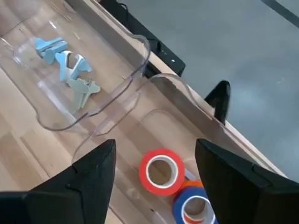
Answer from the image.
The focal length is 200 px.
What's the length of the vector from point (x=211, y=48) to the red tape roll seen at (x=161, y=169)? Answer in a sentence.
Measured in 3D, the distance from point (x=211, y=48) to the red tape roll seen at (x=161, y=169) is 121.7 centimeters.

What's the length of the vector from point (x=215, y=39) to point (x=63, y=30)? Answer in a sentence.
Measured in 3D, the distance from point (x=215, y=39) to point (x=63, y=30) is 120.5 centimeters.

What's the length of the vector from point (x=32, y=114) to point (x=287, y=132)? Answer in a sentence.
Measured in 3D, the distance from point (x=32, y=114) to point (x=287, y=132) is 134.1 centimeters.

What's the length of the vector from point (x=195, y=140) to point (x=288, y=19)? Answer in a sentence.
Measured in 3D, the distance from point (x=195, y=140) to point (x=288, y=19) is 156.5 centimeters.

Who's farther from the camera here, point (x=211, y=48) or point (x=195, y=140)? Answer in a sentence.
Of point (x=211, y=48) and point (x=195, y=140), the one farther from the camera is point (x=211, y=48).

